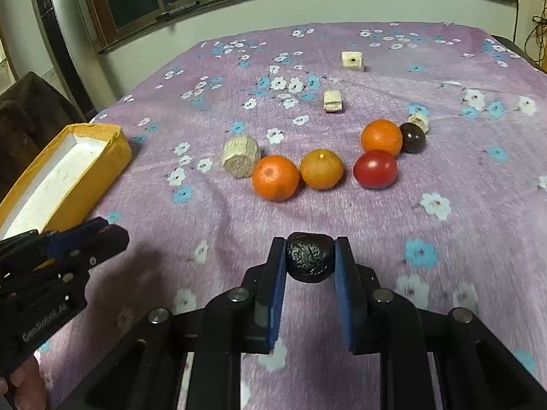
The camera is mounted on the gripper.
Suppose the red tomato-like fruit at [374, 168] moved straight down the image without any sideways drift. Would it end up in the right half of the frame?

Yes

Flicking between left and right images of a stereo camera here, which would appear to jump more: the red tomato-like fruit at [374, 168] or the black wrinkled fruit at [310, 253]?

The black wrinkled fruit

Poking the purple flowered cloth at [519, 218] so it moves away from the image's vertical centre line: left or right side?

Left

